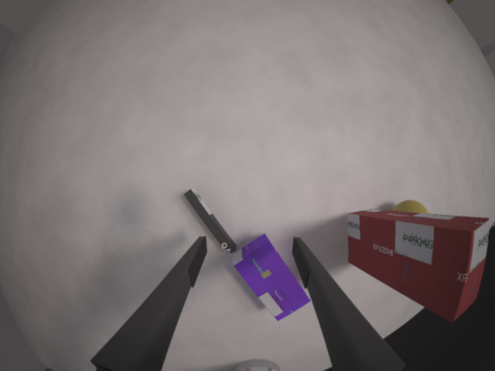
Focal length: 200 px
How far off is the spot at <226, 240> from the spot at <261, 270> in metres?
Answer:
0.04
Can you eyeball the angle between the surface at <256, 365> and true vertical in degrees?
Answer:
1
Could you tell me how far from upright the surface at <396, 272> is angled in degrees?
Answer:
0
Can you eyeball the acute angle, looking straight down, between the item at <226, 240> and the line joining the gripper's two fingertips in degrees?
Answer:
53
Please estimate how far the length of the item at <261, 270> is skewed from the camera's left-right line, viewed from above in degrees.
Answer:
57
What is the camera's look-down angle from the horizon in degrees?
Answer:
87
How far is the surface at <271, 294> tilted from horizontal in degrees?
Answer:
0
